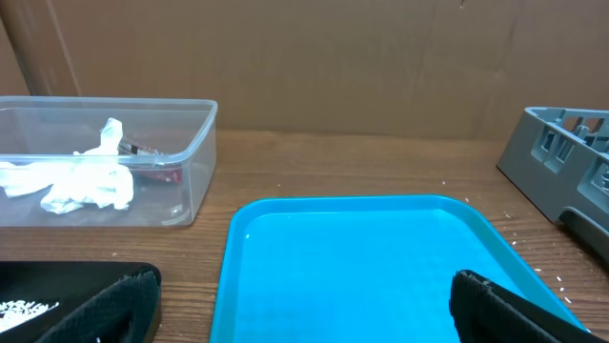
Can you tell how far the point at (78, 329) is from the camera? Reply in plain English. Looks like 6.4 centimetres.
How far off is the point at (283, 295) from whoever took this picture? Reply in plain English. I'd estimate 28.6 centimetres.
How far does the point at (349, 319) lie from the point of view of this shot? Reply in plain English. 26.8 centimetres, roughly.
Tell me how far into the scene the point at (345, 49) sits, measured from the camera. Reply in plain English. Approximately 53.6 centimetres.
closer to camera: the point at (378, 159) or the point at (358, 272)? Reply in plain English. It's the point at (358, 272).
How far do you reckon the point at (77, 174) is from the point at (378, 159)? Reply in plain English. My estimate is 41.8 centimetres.
